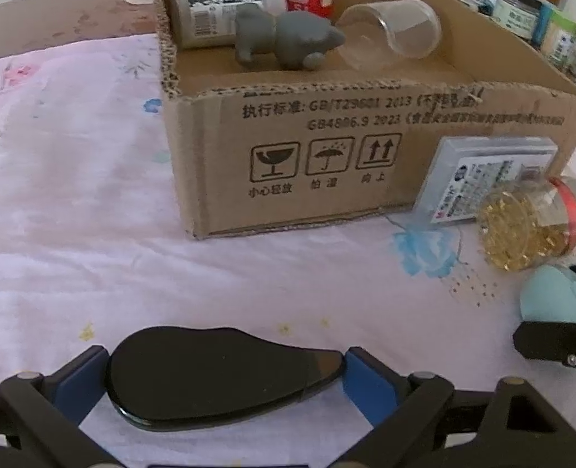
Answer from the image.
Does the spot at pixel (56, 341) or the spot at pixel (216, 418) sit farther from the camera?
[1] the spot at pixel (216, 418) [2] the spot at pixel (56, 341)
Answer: [2] the spot at pixel (56, 341)
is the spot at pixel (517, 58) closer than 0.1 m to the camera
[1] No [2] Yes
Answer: [1] No
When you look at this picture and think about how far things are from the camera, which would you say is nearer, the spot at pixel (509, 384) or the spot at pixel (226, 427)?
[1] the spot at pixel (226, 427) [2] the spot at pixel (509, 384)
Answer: [2] the spot at pixel (509, 384)
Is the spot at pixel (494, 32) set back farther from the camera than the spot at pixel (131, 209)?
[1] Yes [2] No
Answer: [1] Yes
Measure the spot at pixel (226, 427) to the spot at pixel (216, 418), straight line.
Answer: 0.016 m
